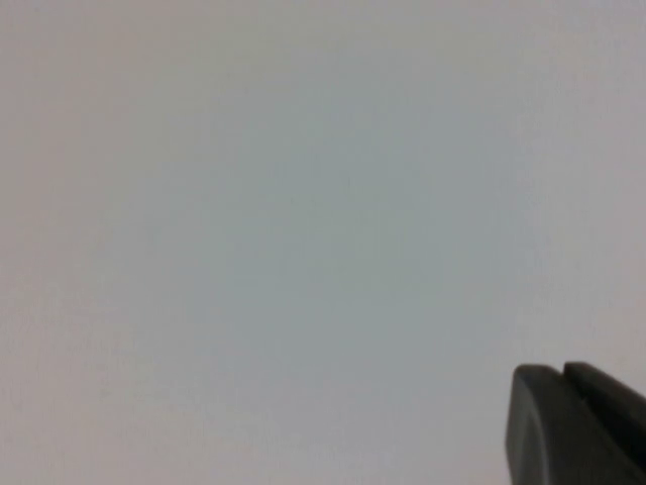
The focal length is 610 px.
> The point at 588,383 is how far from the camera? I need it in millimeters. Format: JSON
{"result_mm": 101}
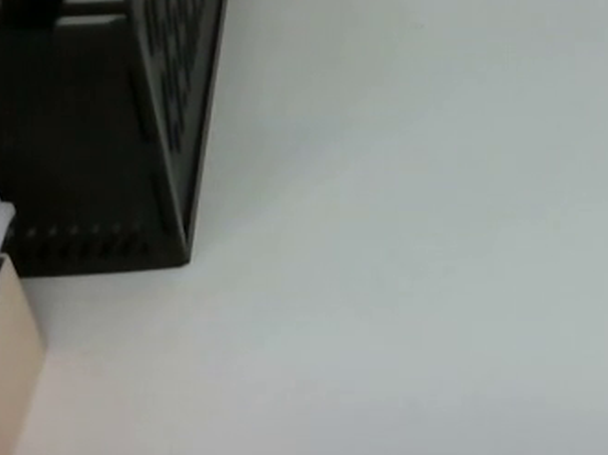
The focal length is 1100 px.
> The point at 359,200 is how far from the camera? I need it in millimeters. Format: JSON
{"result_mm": 392}
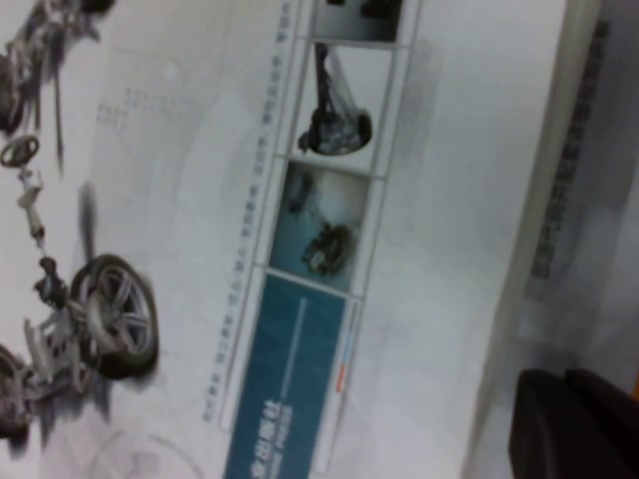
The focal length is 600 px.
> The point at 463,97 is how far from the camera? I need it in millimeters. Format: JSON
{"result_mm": 116}
